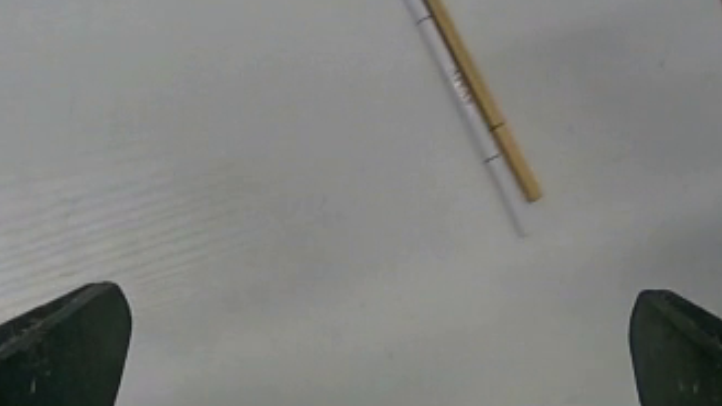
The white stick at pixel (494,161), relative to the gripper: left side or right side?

right

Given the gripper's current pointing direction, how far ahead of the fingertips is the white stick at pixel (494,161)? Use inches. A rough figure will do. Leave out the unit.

8

